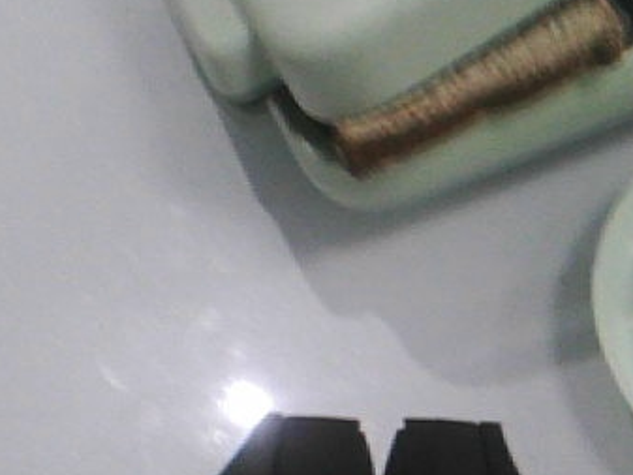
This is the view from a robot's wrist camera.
is the camera less than 70 centimetres away from the surface at (55, 181)
=> Yes
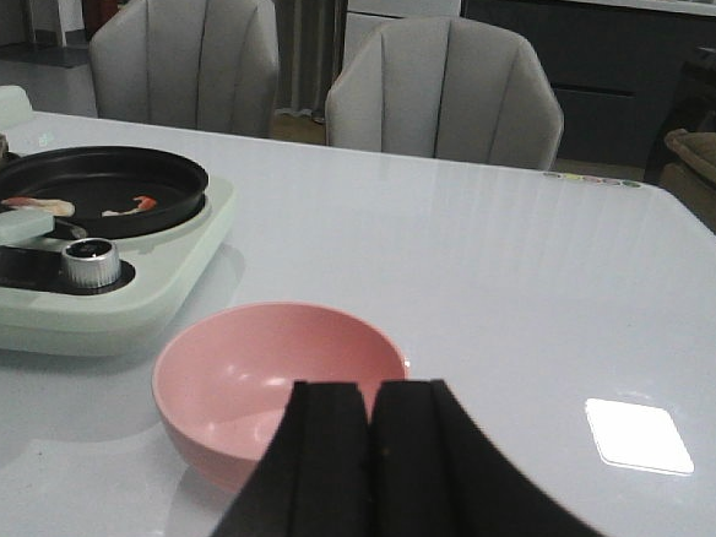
is the camera less than 30 centimetres away from the surface at (356, 188)
=> No
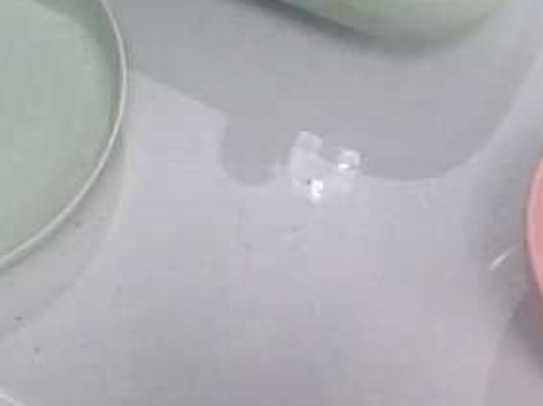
is the camera less than 90 centimetres away from the surface at (190, 82)
=> Yes
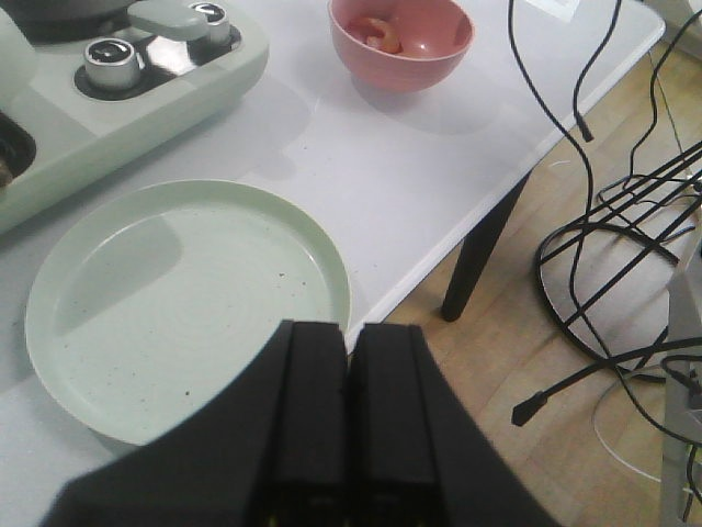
is the camera less than 10 centimetres away from the surface at (36, 477)
=> No
